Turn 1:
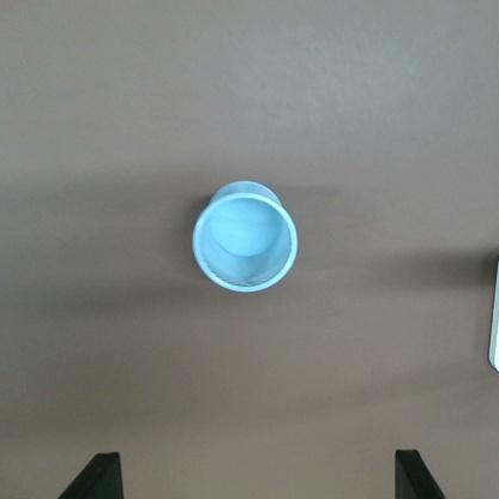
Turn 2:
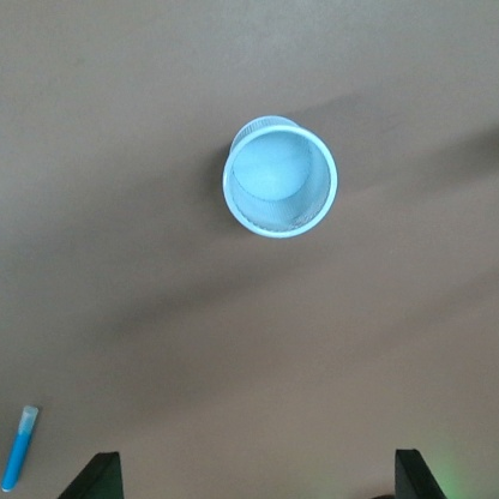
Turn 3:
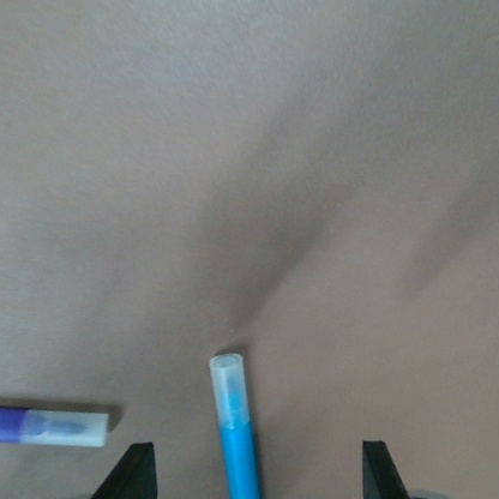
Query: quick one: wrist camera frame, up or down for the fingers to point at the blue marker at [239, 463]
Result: down
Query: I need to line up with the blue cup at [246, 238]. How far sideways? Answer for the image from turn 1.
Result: 32 millimetres to the left
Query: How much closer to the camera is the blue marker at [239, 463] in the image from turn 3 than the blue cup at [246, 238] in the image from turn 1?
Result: 262 millimetres
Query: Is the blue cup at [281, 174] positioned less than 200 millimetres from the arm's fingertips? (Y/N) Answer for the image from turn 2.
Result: N
